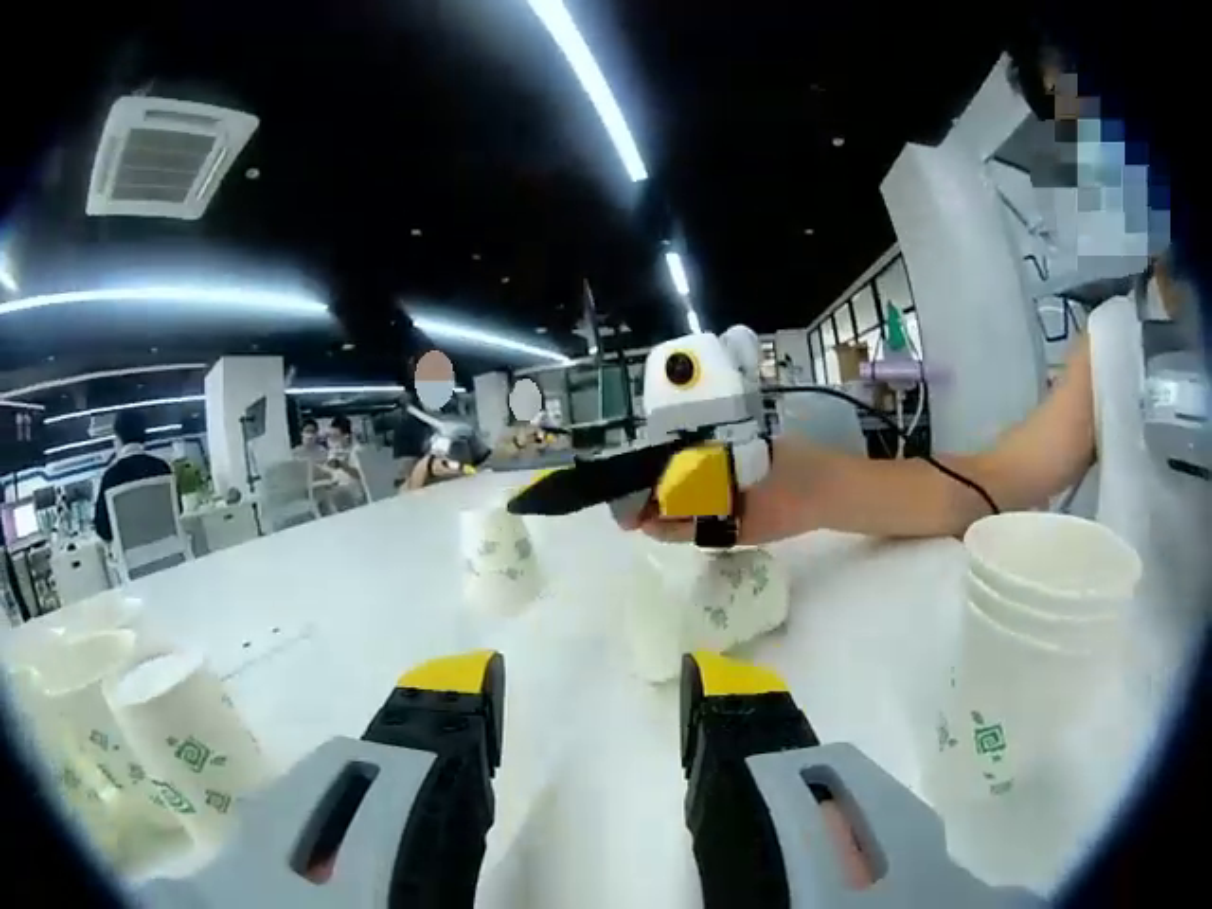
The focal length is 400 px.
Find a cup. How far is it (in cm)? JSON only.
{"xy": [502, 576], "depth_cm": 31.1}
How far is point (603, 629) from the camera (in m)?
0.256
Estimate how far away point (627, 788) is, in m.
0.122
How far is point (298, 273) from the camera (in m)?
2.414
